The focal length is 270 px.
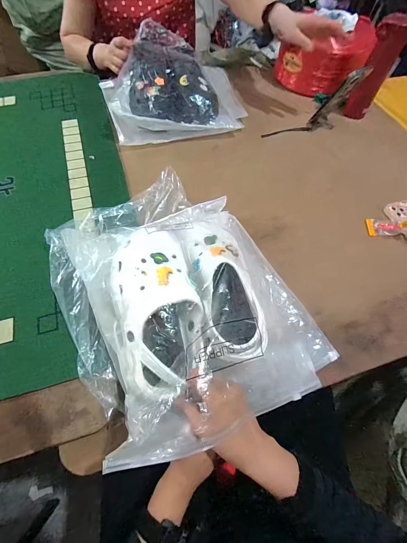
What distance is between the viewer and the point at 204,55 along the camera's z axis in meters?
0.851

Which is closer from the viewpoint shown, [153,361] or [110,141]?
[153,361]

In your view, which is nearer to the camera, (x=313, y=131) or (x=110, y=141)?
(x=110, y=141)

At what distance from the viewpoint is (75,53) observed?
827 mm

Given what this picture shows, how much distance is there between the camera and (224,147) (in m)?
0.672

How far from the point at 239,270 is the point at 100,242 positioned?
0.212 m

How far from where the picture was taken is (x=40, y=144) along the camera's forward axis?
0.628 metres

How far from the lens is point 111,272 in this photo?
38.8cm

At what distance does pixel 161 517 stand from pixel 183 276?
0.961ft

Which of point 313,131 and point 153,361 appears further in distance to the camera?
point 313,131

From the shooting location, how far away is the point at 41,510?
0.782 metres

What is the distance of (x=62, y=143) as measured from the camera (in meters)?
0.637

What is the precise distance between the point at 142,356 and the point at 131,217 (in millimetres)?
310

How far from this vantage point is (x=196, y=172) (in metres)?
0.636

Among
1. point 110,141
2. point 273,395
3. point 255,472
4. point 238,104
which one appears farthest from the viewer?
point 238,104

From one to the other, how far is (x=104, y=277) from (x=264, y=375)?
0.265 meters

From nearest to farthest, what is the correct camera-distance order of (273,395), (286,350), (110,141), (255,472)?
(255,472) → (273,395) → (286,350) → (110,141)

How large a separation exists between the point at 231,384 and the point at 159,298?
0.466ft

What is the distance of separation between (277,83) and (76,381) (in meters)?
0.945

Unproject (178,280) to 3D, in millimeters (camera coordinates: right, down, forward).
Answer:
(-35, 13, 380)

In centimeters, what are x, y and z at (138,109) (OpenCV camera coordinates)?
(-15.5, -39.0, 65.0)

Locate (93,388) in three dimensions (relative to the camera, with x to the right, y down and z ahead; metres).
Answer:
(-0.160, 0.170, 0.393)

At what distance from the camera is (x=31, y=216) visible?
0.539 m
